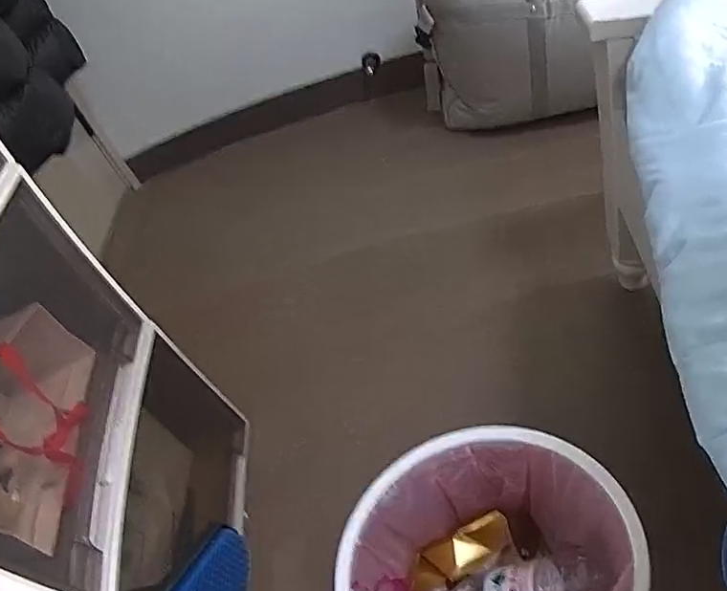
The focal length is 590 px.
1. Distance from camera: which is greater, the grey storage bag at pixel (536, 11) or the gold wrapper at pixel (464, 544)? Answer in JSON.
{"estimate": "grey storage bag"}
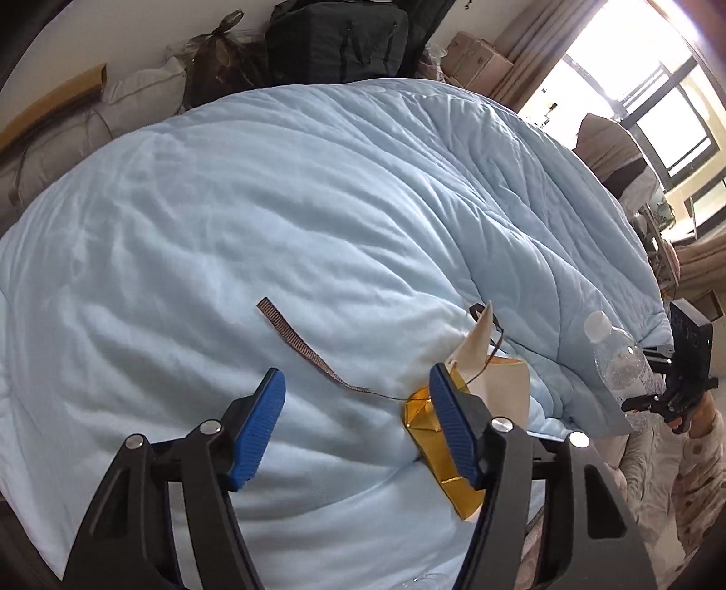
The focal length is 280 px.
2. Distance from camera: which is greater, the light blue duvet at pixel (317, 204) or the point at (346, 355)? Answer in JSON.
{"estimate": "light blue duvet at pixel (317, 204)"}
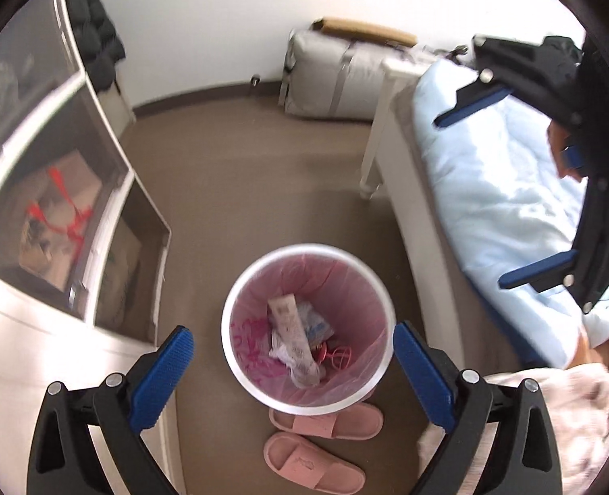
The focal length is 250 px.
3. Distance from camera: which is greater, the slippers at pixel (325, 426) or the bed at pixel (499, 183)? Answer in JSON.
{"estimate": "slippers"}
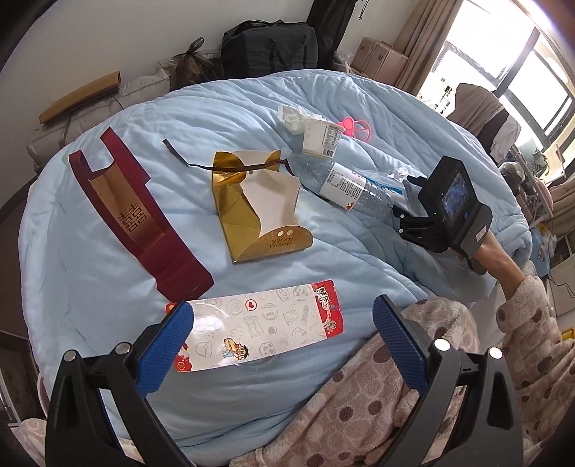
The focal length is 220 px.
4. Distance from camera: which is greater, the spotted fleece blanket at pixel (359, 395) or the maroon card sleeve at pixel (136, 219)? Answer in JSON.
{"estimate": "spotted fleece blanket"}
